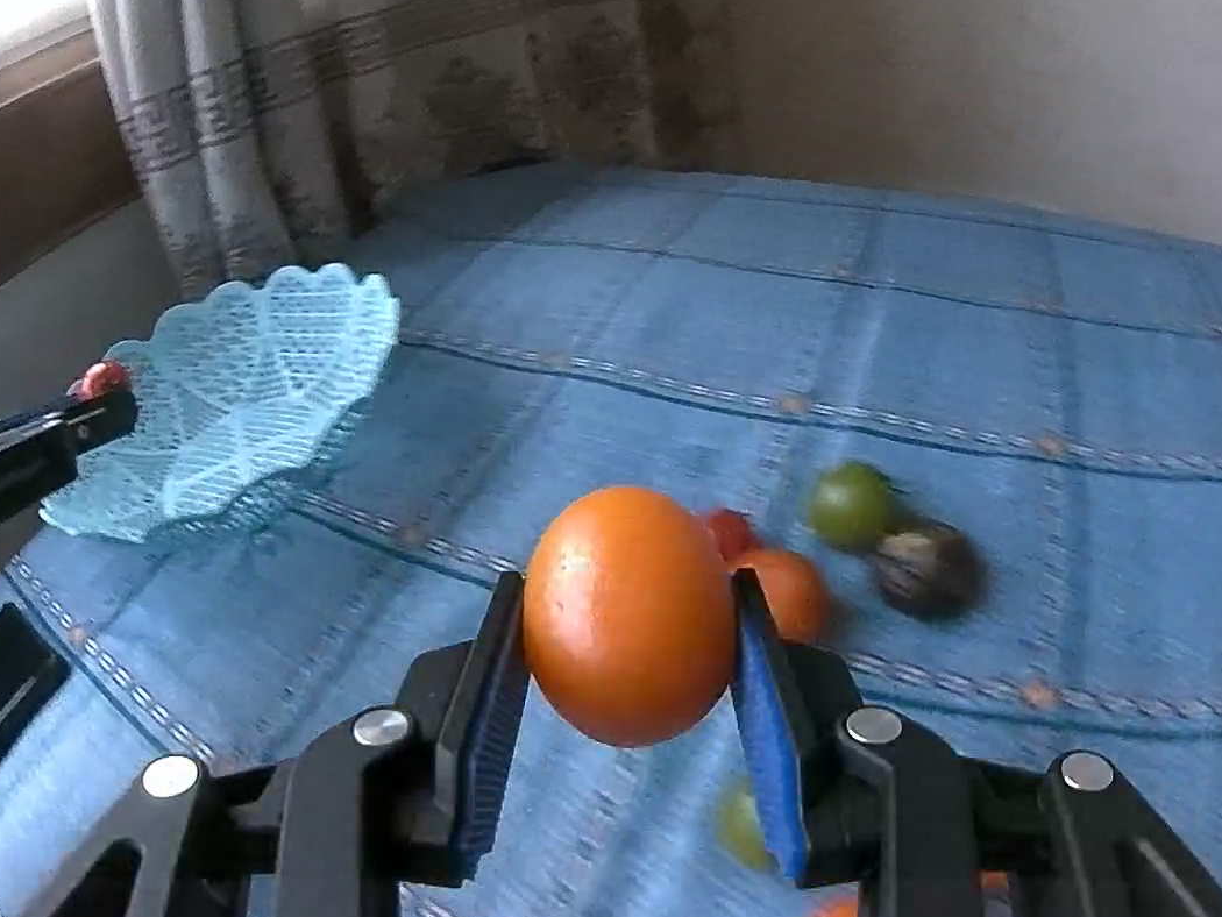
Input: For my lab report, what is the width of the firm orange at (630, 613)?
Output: 3.2 cm.
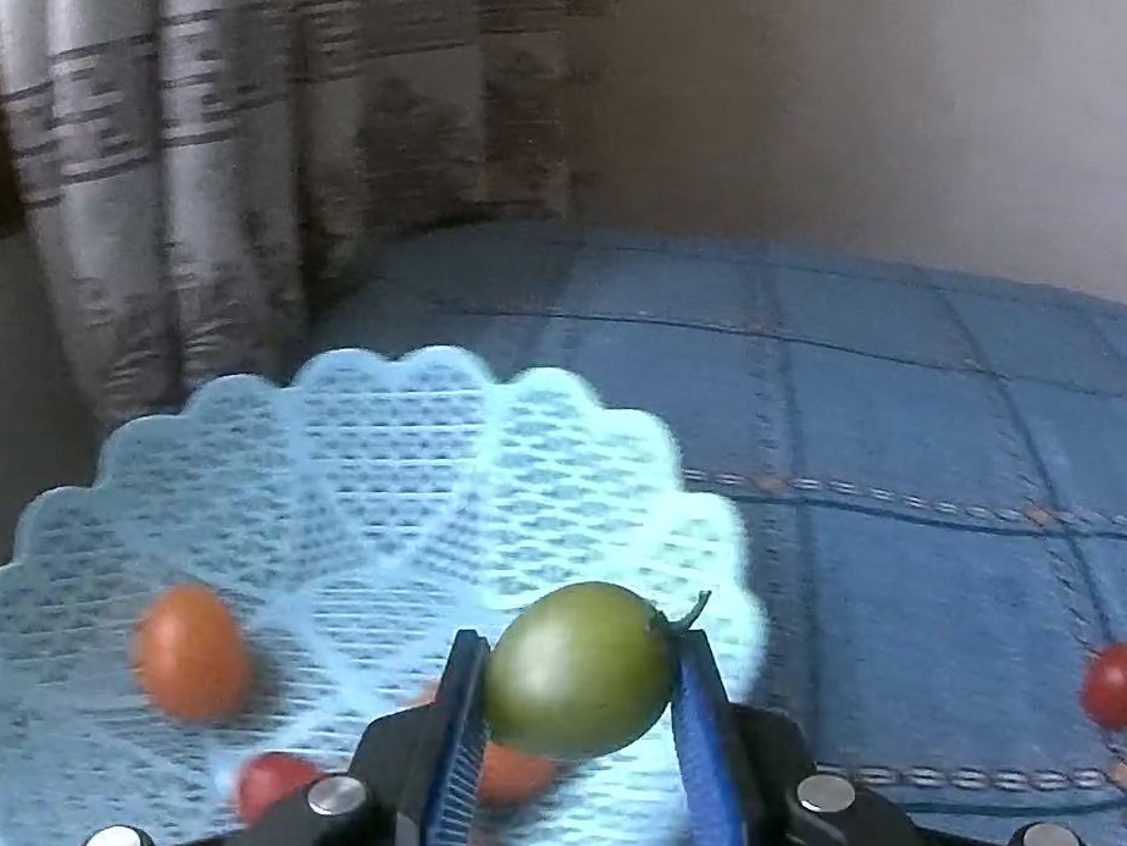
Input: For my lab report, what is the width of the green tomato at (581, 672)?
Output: 2.9 cm.
